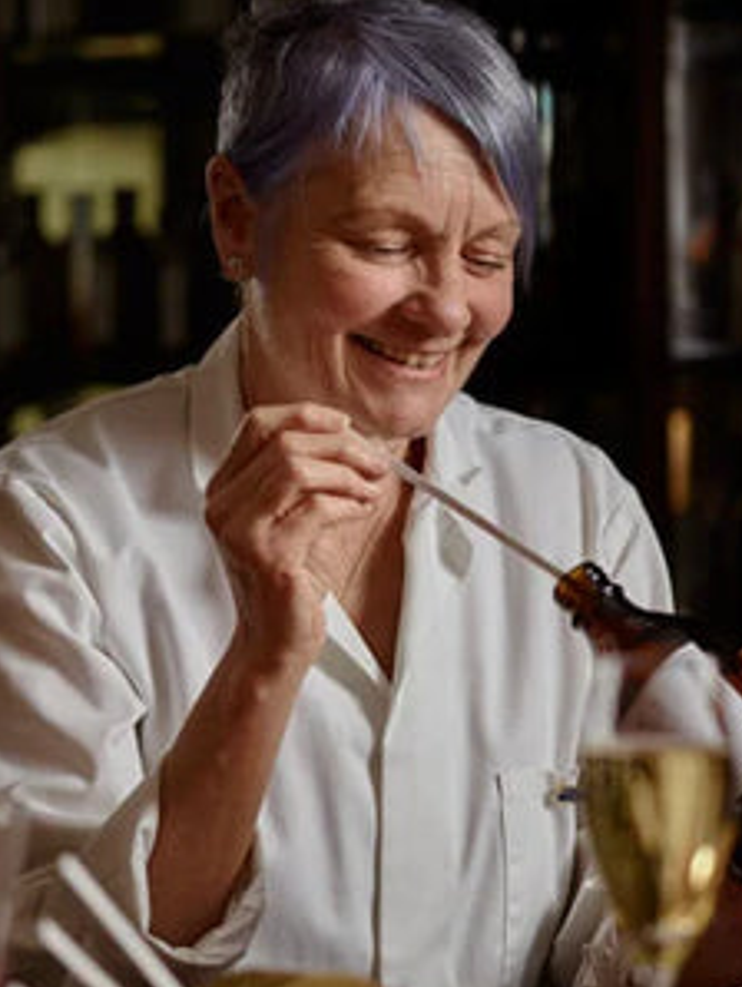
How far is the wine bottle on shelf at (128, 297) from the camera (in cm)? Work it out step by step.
Opposite edges: (132, 189), (130, 382)
Physical size ≈ 33.9 cm
Size in the image = √((132 - 130)² + (382 - 189)²) = 193 px
Focal length ≈ 2820 px
Depth = focal length × physical size / size in the image = 2820 × 33.9 / 193 = 495.3 cm
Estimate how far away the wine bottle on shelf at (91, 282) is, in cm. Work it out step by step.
Opposite edges: (78, 193), (97, 390)
Physical size ≈ 35.3 cm
Size in the image = √((97 - 78)² + (390 - 193)²) = 198 px
Depth = focal length × physical size / size in the image = 2820 × 35.3 / 198 = 502.8 cm
